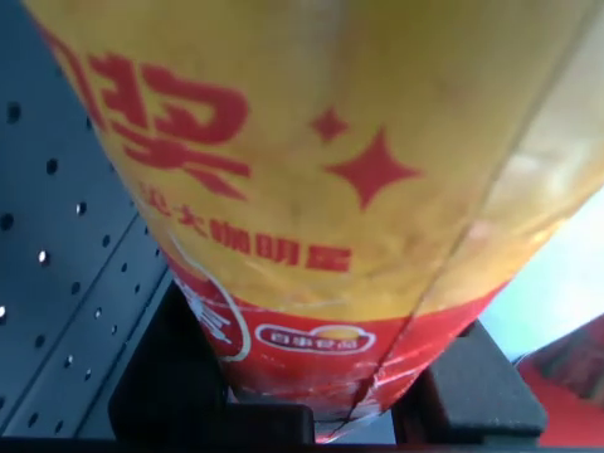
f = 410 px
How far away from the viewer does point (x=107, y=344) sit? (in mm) 202
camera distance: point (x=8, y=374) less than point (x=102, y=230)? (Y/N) Y
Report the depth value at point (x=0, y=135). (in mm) 114
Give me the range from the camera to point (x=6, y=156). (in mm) 118
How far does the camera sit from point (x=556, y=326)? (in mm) 241
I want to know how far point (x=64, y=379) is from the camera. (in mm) 174
